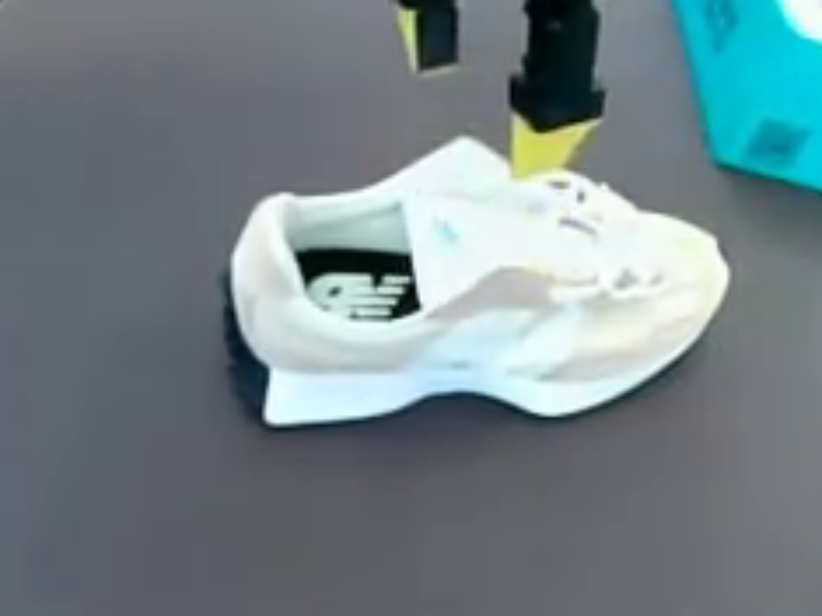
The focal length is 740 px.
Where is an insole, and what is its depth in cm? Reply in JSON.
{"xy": [351, 285], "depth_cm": 38.7}
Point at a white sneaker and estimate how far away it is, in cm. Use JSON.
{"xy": [540, 295], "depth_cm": 33.4}
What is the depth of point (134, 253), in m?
0.438
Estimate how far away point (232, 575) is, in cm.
36.1
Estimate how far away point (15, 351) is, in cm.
40.2
